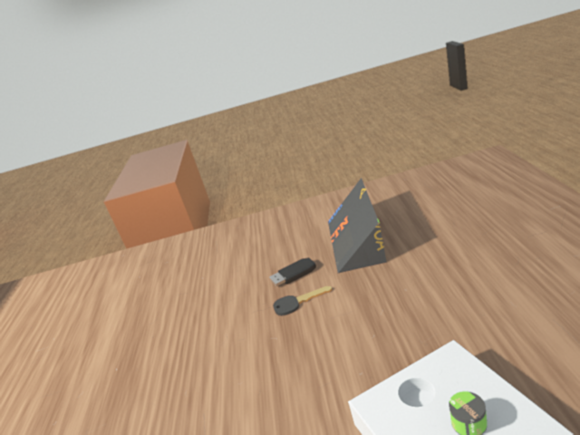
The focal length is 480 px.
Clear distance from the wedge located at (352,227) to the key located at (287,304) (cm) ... 2.1
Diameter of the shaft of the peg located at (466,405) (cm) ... 1.7
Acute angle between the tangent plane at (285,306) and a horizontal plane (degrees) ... 1
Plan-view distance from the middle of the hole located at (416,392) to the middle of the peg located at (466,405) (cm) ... 3.1
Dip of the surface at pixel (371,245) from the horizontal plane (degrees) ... 90
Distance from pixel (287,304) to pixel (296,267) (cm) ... 4.3
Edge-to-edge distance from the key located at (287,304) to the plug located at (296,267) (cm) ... 1.7
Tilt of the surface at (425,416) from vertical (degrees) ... 90
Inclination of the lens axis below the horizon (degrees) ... 27
